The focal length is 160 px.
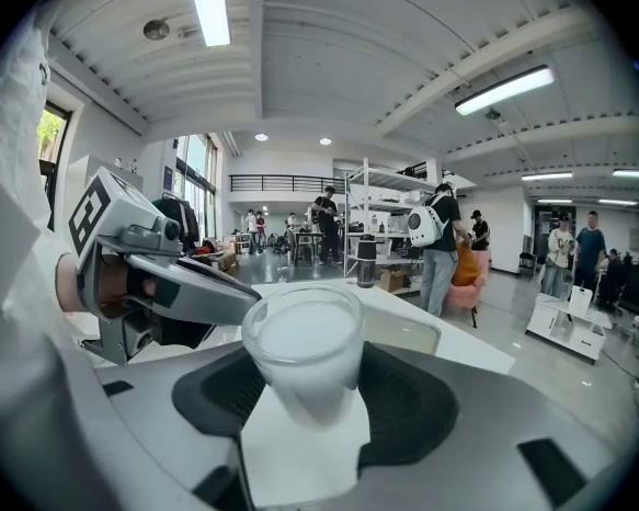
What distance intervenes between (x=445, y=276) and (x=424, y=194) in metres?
1.517

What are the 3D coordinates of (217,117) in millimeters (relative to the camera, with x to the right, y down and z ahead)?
(-1471, -2045, 1799)

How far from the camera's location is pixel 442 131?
2.238 meters

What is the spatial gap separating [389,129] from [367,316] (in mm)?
3007

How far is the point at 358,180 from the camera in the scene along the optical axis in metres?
2.463

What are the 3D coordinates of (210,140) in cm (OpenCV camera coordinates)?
(-419.6, -454.7, 506.4)

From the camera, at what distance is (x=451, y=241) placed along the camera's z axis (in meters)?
1.569

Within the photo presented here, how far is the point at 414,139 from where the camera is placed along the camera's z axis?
107.54 inches

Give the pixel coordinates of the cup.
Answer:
[301,351]

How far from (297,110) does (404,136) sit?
2.075m

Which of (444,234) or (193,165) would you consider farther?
(193,165)

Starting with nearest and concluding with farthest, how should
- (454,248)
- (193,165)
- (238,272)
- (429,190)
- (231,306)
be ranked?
(231,306)
(454,248)
(429,190)
(238,272)
(193,165)

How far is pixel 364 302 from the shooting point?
2.021 feet

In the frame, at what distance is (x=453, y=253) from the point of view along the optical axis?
157.3cm

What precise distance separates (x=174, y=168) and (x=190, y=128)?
1.478 m

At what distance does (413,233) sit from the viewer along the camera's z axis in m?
1.701

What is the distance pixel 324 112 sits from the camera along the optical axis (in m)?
2.160

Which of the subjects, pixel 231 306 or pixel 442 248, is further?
pixel 442 248
